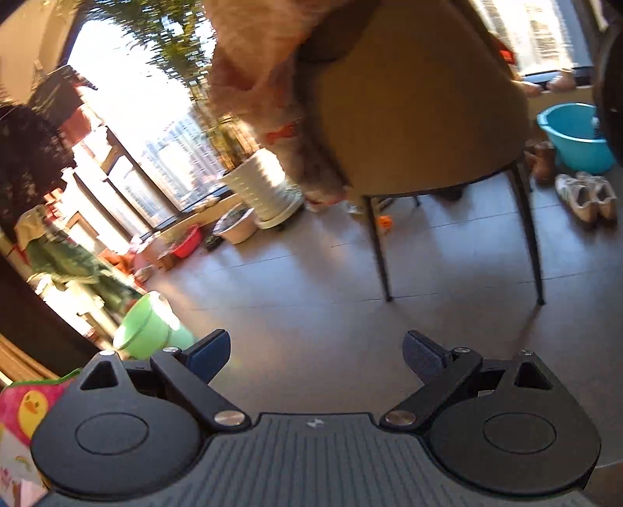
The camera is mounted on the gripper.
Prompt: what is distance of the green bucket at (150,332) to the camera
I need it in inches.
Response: 43.3in

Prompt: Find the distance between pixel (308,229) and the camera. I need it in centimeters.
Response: 145.6cm

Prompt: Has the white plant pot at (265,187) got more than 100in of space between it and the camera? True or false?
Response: false

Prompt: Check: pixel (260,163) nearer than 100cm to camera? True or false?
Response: false

